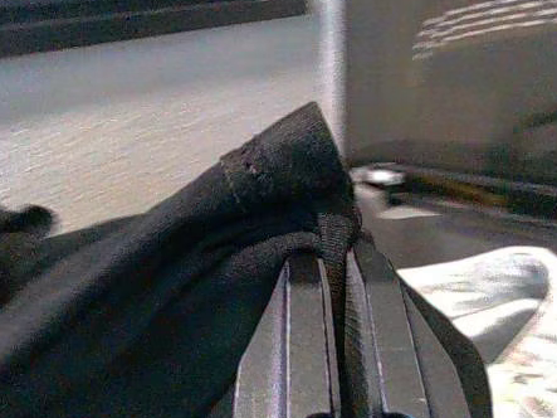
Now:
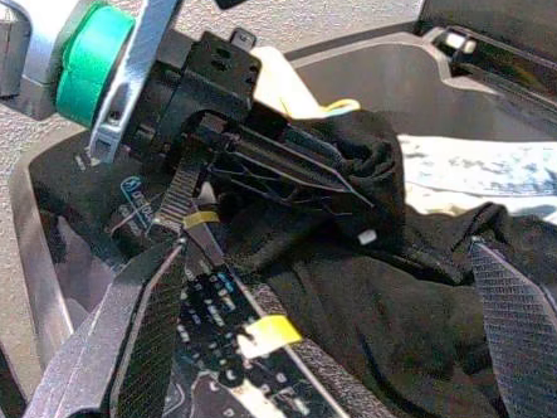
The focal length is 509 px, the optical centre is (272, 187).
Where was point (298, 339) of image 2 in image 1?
out of view
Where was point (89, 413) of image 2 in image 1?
on the gripper
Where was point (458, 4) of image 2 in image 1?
[372, 142]
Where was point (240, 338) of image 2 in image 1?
out of view
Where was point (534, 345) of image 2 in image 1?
on the gripper
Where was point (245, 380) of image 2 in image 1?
out of view
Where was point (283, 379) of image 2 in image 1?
out of view
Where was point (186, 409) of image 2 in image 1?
out of view
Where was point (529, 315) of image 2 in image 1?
on the gripper
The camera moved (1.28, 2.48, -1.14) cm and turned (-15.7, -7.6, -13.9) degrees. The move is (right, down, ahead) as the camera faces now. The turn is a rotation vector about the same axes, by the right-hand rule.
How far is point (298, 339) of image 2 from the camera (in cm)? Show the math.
Same point in image 1: out of view, so can't triangulate
Depth by eye: about 17.5 cm
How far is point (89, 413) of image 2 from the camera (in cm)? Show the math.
Same point in image 1: it moves with the camera, so can't triangulate
Depth by eye: about 6.6 cm
